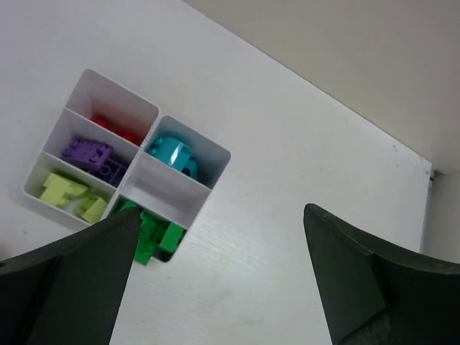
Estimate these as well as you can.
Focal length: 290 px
If the purple lego at <88, 154> swapped spots with whatever lies at the centre of the frame, would the purple lego at <88, 154> head right or left? right
Reading the photo right to left like a line of Arabic text, do you come to the purple lego at <88, 154> before or after the photo's centre? after
